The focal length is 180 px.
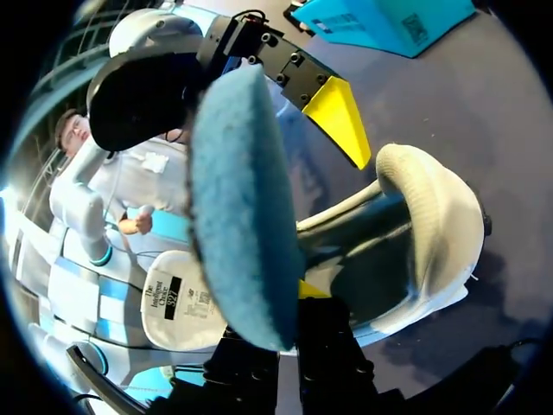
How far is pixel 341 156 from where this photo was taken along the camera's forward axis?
0.220 m

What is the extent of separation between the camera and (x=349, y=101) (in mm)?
61

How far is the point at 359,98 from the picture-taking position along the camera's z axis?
21.7 centimetres

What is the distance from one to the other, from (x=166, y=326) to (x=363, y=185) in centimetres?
22.1

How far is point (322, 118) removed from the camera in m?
0.063

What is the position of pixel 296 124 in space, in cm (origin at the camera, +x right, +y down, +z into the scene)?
(1.6, -17.5, 33.4)

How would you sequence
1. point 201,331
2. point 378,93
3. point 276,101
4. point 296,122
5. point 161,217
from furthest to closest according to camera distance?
point 161,217 → point 276,101 → point 296,122 → point 378,93 → point 201,331

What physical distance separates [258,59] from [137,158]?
2.702ft

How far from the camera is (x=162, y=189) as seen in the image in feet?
2.100

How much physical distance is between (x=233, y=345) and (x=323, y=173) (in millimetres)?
223

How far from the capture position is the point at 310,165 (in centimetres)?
26.5

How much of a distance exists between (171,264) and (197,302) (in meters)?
0.035

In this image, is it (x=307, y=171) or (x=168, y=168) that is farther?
(x=168, y=168)

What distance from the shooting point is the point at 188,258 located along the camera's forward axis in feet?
0.359

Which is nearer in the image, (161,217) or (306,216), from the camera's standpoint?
(306,216)

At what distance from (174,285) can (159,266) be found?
0.017 meters

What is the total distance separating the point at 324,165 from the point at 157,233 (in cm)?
245.6

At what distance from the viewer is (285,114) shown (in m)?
0.393

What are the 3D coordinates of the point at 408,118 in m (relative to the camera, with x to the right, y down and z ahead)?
(0.133, -0.104, 0.150)

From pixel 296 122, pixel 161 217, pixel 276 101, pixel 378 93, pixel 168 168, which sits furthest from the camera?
pixel 161 217

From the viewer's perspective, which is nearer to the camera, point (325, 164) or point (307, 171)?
point (325, 164)

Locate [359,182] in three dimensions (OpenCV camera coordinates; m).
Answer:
(0.079, -0.033, 0.189)

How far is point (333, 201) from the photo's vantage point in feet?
0.703
